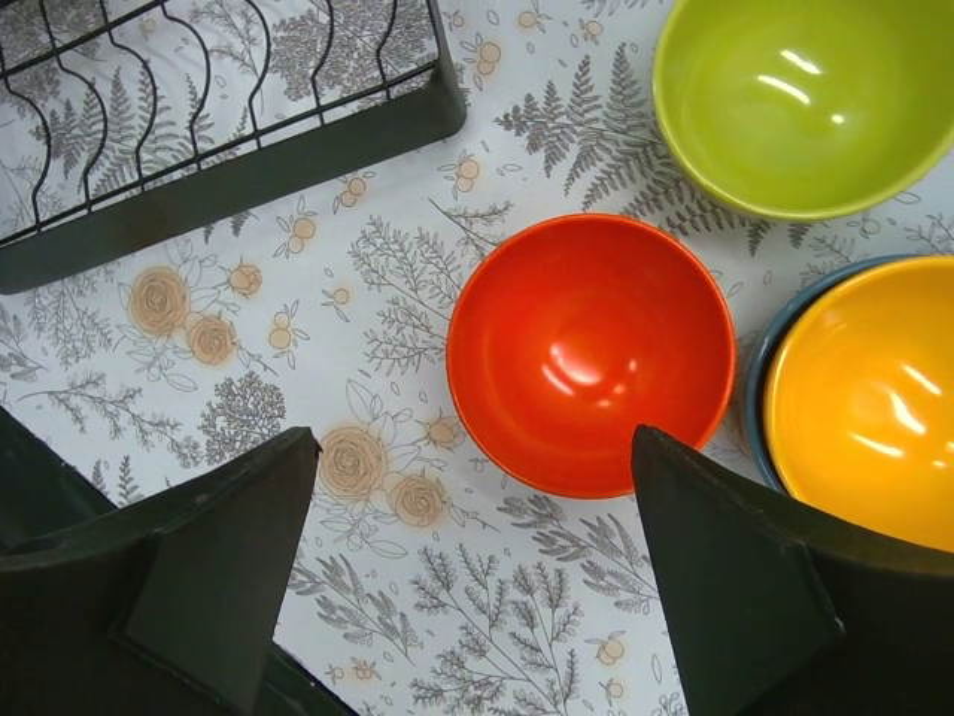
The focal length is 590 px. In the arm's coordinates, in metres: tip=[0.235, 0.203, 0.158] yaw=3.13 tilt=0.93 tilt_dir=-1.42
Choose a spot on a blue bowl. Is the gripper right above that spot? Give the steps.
Blue bowl: at (760, 361)
Where the gripper would land: (525, 418)
Offset right in the image ≈ 0.094 m
Offset up in the image ≈ 0.024 m
Image right, in the arm's axes = (cos(yaw), sin(yaw)) = (cos(3.13), sin(3.13)) = (-1.000, 0.012)
Image up, in the arm's axes = (-sin(yaw), cos(yaw)) = (-0.012, -1.000)
Move = offset right × image right + offset up × image up = 0.094 × (-1.000, 0.012) + 0.024 × (-0.012, -1.000) = (-0.094, -0.023) m
Goal = tip + move = (0.235, 0.203) + (-0.094, -0.023) = (0.141, 0.180) m
Length of the move = √((-0.094)² + (-0.023)²) = 0.097 m
Lined up (within 0.02 m)? 0.097 ≥ 0.02, so no
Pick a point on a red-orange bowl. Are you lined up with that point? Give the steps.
Red-orange bowl: at (591, 334)
Where the gripper would land: (525, 418)
Offset right in the image ≈ 0.028 m
Offset up in the image ≈ 0.037 m
Image right, in the arm's axes = (cos(yaw), sin(yaw)) = (cos(3.13), sin(3.13)) = (-1.000, 0.012)
Image up, in the arm's axes = (-sin(yaw), cos(yaw)) = (-0.012, -1.000)
Move = offset right × image right + offset up × image up = 0.028 × (-1.000, 0.012) + 0.037 × (-0.012, -1.000) = (-0.028, -0.037) m
Goal = tip + move = (0.235, 0.203) + (-0.028, -0.037) = (0.207, 0.166) m
Length of the move = √((-0.028)² + (-0.037)²) = 0.046 m
Lined up (within 0.02 m)? 0.046 ≥ 0.02, so no
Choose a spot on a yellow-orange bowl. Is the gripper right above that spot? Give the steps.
Yellow-orange bowl: at (859, 387)
Where the gripper would land: (525, 418)
Offset right in the image ≈ 0.134 m
Offset up in the image ≈ 0.015 m
Image right, in the arm's axes = (cos(yaw), sin(yaw)) = (cos(3.13), sin(3.13)) = (-1.000, 0.012)
Image up, in the arm's axes = (-sin(yaw), cos(yaw)) = (-0.012, -1.000)
Move = offset right × image right + offset up × image up = 0.134 × (-1.000, 0.012) + 0.015 × (-0.012, -1.000) = (-0.134, -0.013) m
Goal = tip + move = (0.235, 0.203) + (-0.134, -0.013) = (0.101, 0.190) m
Length of the move = √((-0.134)² + (-0.013)²) = 0.135 m
Lined up (within 0.02 m)? 0.135 ≥ 0.02, so no
